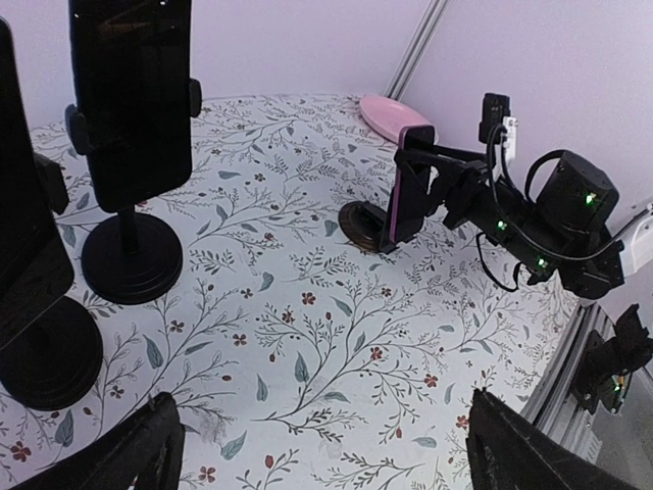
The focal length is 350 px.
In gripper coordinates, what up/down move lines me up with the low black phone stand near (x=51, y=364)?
Down by 10.3 cm.
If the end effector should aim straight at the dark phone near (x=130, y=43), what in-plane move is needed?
Left by 10.3 cm / up by 11.9 cm.
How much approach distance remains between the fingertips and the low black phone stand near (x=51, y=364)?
9.0 cm.
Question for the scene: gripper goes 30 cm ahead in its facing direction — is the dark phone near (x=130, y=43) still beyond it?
Nope.
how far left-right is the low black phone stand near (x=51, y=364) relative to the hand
Left by 23.2 cm.
